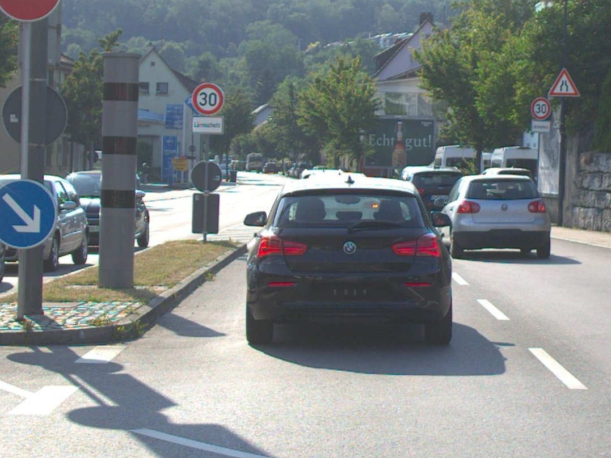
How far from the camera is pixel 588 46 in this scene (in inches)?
2044

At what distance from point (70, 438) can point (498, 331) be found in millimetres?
7571

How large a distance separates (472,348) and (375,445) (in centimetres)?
573

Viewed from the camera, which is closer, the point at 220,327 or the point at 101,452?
the point at 101,452

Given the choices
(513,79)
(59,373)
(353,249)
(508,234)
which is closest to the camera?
(59,373)

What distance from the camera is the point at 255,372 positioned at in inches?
572

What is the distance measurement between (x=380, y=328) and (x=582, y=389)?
9.37ft

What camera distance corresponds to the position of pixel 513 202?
3300 centimetres

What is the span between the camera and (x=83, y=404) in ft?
41.2

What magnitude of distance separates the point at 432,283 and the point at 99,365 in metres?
2.81

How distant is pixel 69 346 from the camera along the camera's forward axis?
1661 cm

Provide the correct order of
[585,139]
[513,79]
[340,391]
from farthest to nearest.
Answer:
1. [513,79]
2. [585,139]
3. [340,391]

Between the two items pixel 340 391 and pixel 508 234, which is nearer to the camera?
pixel 340 391

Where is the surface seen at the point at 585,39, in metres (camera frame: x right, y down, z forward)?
(7.53, -5.05, 51.96)

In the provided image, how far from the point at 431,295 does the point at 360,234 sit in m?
0.76

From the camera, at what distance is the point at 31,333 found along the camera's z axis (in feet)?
54.5

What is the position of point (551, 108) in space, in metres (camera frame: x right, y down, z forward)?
(6.63, -3.22, 52.13)

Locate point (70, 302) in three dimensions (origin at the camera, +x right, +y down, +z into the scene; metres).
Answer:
(-2.34, 0.73, 19.48)

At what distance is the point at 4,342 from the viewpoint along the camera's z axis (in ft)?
53.6

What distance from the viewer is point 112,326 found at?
16.6 metres

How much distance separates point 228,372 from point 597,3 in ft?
135

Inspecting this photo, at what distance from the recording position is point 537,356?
15.8 metres
